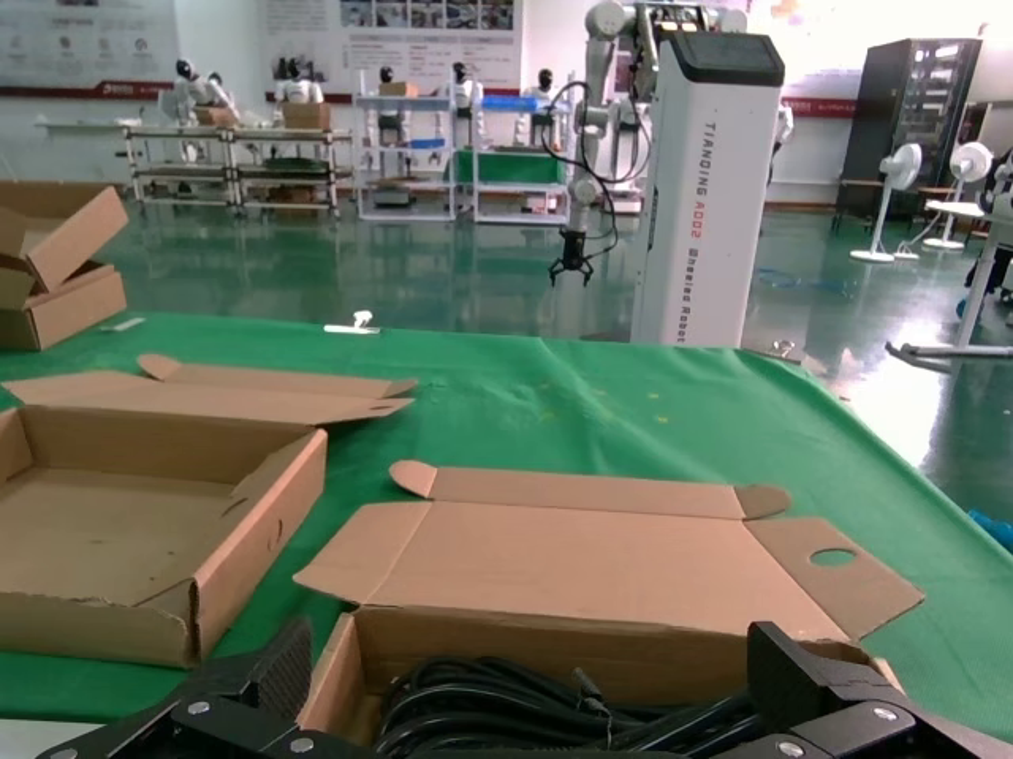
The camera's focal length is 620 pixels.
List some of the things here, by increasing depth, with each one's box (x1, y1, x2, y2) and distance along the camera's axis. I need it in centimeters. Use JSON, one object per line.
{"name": "coiled black cable", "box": [374, 658, 763, 759], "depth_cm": 27.7}
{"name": "open cardboard box", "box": [296, 462, 923, 745], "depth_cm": 34.2}
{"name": "open cardboard box", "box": [0, 356, 415, 666], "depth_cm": 43.3}
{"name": "open cardboard box", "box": [0, 182, 127, 351], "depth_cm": 70.8}
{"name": "white robot cabinet", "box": [549, 2, 783, 346], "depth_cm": 139.1}
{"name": "white pedestal fan", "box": [923, 142, 992, 251], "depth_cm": 396.3}
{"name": "white pedestal fan", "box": [850, 144, 921, 262], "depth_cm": 430.8}
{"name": "black server rack", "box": [836, 38, 981, 217], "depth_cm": 445.1}
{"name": "green storage bin", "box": [456, 150, 567, 185], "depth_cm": 453.0}
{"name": "open cardboard box", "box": [282, 103, 331, 131], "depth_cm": 474.0}
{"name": "metal shelf rack", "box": [470, 89, 575, 226], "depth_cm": 478.3}
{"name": "open cardboard box", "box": [378, 82, 419, 98], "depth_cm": 481.9}
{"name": "metal shelf rack", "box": [226, 128, 353, 220], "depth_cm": 485.1}
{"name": "open cardboard box", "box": [195, 106, 239, 128], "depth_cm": 487.6}
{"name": "green storage bin", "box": [263, 157, 328, 172], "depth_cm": 488.8}
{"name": "metal shelf rack", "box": [122, 125, 237, 213], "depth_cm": 506.3}

